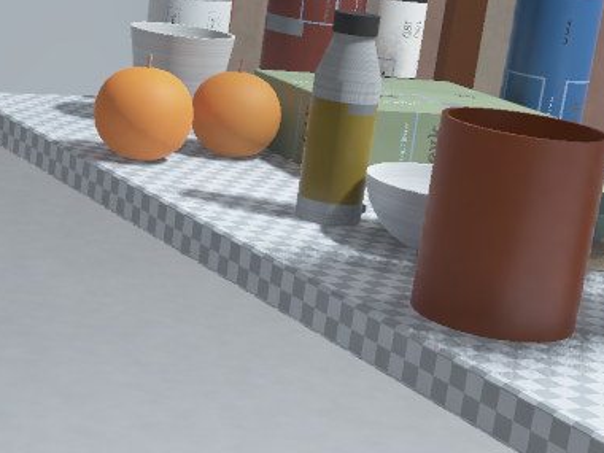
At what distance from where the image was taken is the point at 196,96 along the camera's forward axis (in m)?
1.08

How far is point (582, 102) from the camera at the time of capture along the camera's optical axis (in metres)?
1.25

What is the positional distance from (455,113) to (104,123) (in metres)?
0.34

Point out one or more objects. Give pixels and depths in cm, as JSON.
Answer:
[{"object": "mug", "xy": [509, 223], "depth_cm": 71.3}]

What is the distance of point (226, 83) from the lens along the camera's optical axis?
3.512 ft

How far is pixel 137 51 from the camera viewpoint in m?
1.15

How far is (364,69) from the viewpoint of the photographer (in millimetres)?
901

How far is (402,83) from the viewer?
1.21 metres

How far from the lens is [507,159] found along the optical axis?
70.6cm

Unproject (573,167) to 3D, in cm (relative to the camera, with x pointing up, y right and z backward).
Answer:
(3.0, 13.7, -71.0)

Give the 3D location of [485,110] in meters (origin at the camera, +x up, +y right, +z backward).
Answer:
(0.065, 0.102, -0.783)

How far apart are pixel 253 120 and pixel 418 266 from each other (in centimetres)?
34.1

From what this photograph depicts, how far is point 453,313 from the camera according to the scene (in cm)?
73.2
